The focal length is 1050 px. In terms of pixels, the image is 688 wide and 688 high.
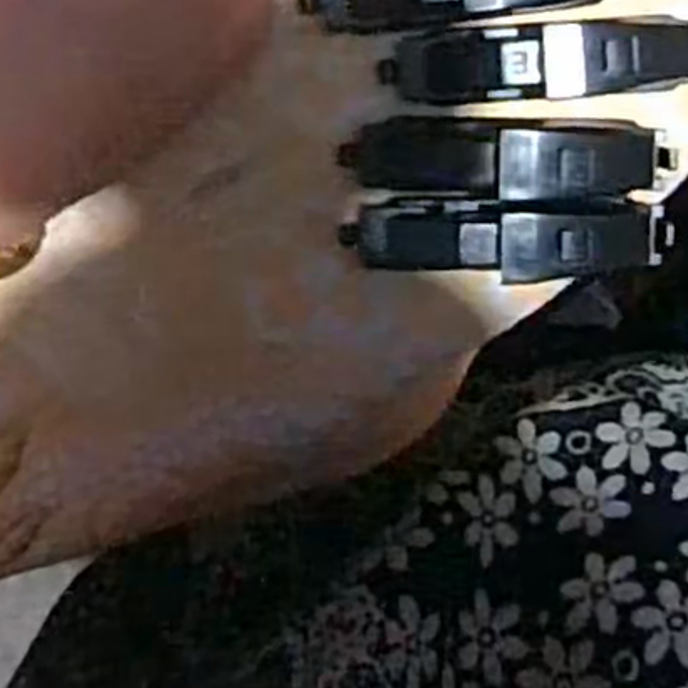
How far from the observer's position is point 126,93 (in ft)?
0.69

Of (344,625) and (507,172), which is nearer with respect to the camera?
(507,172)

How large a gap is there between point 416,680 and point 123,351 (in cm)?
11.3

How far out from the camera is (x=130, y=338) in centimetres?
28.4

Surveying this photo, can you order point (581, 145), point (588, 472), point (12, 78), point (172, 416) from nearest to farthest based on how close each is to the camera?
point (12, 78) < point (581, 145) < point (172, 416) < point (588, 472)

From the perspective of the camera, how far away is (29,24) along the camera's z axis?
200mm

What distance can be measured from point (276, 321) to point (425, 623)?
3.57 inches

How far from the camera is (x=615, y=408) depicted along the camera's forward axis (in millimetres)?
358

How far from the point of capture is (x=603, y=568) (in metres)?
0.32

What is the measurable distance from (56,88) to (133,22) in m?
0.02

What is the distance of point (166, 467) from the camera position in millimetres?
292

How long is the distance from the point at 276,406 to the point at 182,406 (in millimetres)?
24

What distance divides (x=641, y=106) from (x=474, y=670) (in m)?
0.16

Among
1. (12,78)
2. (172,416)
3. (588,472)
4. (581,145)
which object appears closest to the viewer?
(12,78)

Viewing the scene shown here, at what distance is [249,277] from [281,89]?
5.0 centimetres

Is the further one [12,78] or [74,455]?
[74,455]

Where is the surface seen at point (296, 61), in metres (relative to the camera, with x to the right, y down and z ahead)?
(-0.012, -0.071, 0.263)

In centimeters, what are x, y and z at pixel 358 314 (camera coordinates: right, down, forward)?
(0.4, -0.8, 28.4)

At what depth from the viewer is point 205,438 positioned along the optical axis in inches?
11.43

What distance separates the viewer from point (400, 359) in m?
0.29

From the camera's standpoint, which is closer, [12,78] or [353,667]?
[12,78]

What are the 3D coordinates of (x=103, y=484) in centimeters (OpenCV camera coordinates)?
(-6.2, 3.5, 29.3)

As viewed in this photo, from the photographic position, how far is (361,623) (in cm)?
28.9
